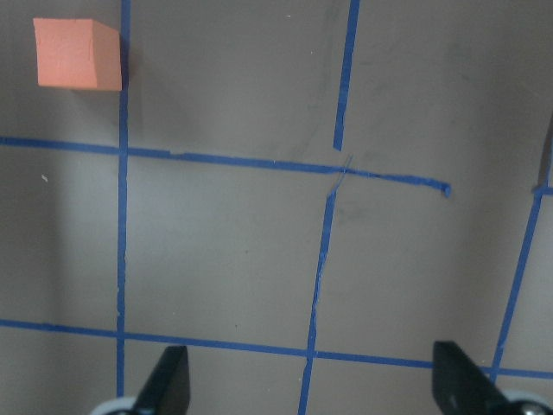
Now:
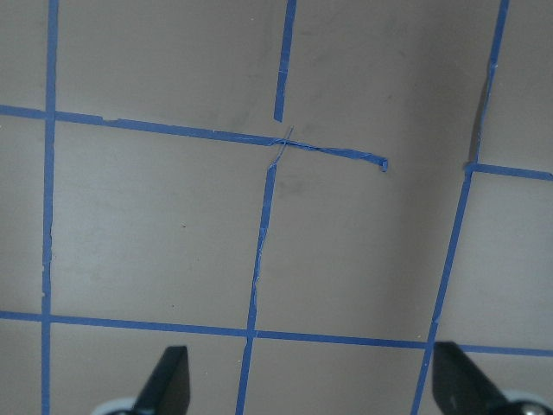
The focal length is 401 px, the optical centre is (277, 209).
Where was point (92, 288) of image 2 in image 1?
[162, 308]
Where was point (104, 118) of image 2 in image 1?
[172, 153]
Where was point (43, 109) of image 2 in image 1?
[117, 145]
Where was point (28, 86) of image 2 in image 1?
[104, 124]
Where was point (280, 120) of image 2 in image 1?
[339, 149]
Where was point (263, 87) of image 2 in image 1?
[322, 117]
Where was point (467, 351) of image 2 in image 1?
[533, 377]
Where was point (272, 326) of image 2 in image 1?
[331, 347]
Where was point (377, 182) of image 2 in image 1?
[438, 208]
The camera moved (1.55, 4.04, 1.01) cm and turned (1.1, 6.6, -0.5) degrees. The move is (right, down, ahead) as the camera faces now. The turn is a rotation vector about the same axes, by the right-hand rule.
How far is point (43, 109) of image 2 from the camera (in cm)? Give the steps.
Match in image 1: (117, 145)
Lens distortion: small
With the camera's turn undone = (117, 145) rotated by (-1.1, -6.6, 0.5) degrees = (62, 148)
Shift in y = 148 − 109 = 39 px
Pixels from centre = 148 − 209 = -61 px
Depth = (focal length × move down − pixels from centre × move ahead) / shift = (401 × 4.04 − (-61) × 1.01) / 39 = (1620.04 − (-61.61)) / 39 = 1681.65 / 39 = 43.1 cm
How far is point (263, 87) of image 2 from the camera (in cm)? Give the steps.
Match in image 1: (322, 117)
Lens distortion: small
With the camera's turn undone = (322, 117) rotated by (-1.1, -6.6, 0.5) degrees = (276, 126)
Shift in y = 126 − 87 = 39 px
Pixels from centre = 126 − 209 = -83 px
Depth = (focal length × move down − pixels from centre × move ahead) / shift = (401 × 4.04 − (-83) × 1.01) / 39 = (1620.04 − (-83.83)) / 39 = 1703.87 / 39 = 43.7 cm
